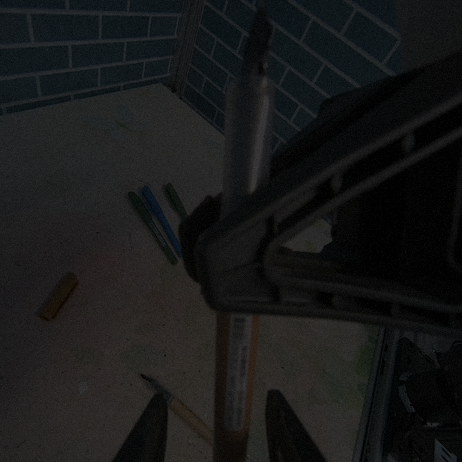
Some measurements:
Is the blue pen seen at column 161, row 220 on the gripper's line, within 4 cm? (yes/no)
No.

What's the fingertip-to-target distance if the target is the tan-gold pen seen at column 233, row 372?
Around 2.1 cm.

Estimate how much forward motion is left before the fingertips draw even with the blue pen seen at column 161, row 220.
Around 33.3 cm.

